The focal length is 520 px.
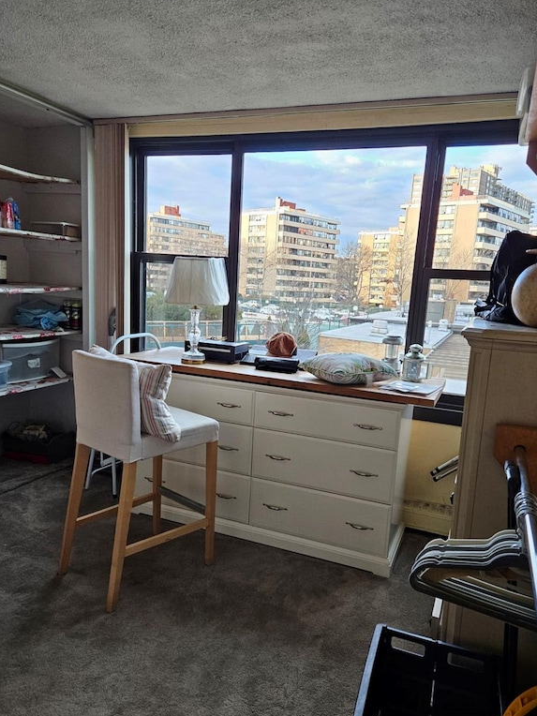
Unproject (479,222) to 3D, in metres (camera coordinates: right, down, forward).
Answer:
(1.14, -0.73, 2.82)

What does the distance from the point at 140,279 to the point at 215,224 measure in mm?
676

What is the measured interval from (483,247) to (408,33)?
1216 millimetres

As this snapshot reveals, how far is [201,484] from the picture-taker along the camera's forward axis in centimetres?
278

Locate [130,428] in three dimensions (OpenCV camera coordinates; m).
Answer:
(-0.55, 0.29, 2.07)

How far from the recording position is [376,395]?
2.36 meters

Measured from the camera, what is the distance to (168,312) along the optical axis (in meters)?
3.63

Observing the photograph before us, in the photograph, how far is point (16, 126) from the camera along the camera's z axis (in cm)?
377

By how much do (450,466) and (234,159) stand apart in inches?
89.2

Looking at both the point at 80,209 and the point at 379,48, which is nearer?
the point at 379,48

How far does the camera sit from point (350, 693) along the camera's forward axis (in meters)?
1.73

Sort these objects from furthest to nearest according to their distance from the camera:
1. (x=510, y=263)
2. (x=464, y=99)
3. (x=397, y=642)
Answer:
(x=464, y=99) > (x=397, y=642) > (x=510, y=263)

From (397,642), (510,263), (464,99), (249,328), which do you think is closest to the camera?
(510,263)

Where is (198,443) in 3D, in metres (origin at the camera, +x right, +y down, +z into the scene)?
(-0.32, 0.39, 2.36)

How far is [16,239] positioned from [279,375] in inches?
96.4

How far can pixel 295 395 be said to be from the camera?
8.31 ft

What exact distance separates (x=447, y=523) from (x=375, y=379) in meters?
1.01

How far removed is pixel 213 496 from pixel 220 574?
0.36 meters

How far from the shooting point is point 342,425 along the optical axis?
2.45 m

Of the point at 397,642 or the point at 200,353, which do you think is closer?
the point at 397,642

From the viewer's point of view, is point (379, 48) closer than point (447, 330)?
Yes

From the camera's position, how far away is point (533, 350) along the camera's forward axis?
4.10 ft

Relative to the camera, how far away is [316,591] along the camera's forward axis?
7.53ft
